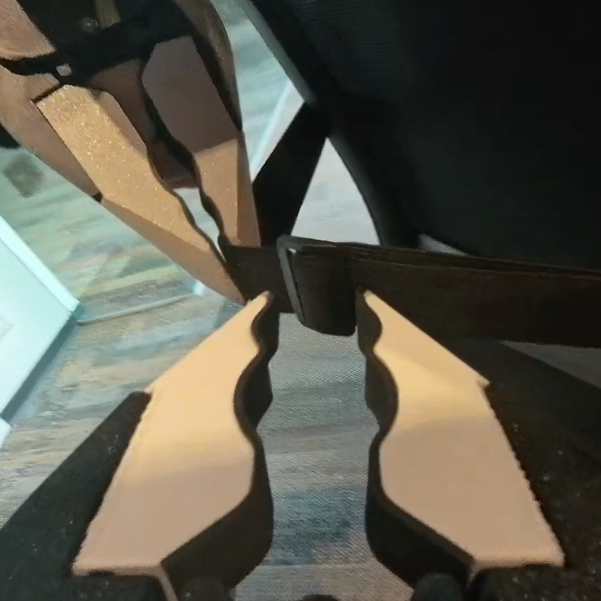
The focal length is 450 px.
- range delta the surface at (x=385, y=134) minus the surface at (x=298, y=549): -51 cm.
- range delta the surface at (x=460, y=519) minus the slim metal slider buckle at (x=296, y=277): -9 cm.
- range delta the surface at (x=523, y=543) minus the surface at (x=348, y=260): -9 cm.
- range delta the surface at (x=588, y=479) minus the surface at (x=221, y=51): -12 cm.
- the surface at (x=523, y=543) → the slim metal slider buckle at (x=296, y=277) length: 11 cm.
